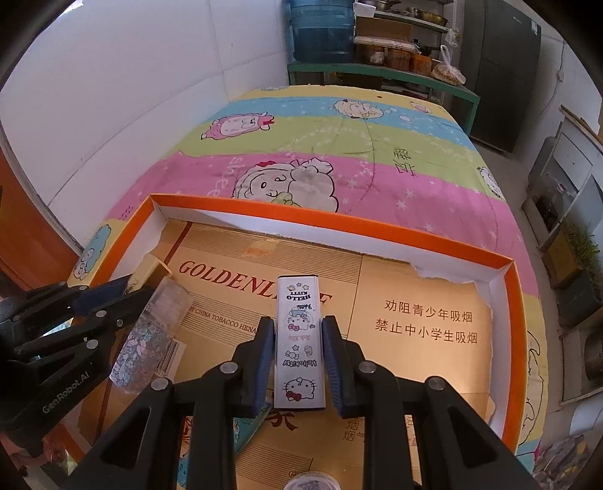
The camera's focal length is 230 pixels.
**Question:** What margin of depth does the point at (252, 189) have over the point at (490, 273)?
(A) 0.050 meters (B) 0.085 meters
**Answer:** B

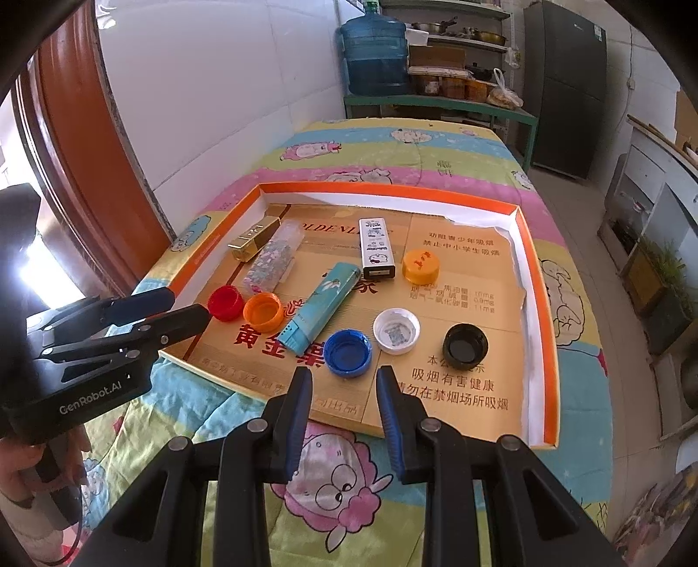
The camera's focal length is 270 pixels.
**Question:** What margin of depth does the point at (216, 291) have over the point at (286, 404)?
(A) 0.120 meters (B) 0.055 meters (C) 0.012 meters (D) 0.025 meters
**Answer:** A

